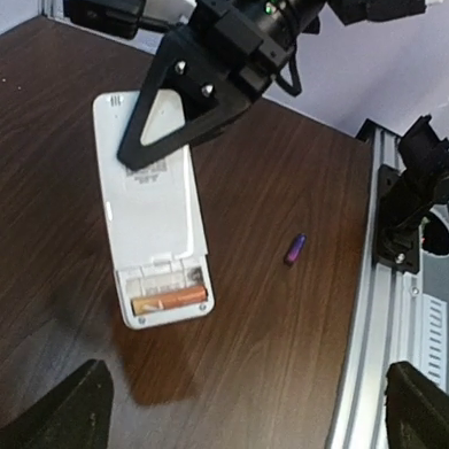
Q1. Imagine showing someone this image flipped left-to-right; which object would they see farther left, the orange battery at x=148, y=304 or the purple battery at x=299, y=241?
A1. the purple battery

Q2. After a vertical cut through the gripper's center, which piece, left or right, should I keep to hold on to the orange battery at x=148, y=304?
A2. left

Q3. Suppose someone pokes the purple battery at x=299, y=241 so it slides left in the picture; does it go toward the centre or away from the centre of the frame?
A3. toward the centre

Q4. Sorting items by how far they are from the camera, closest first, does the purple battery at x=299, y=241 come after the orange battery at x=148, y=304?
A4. yes

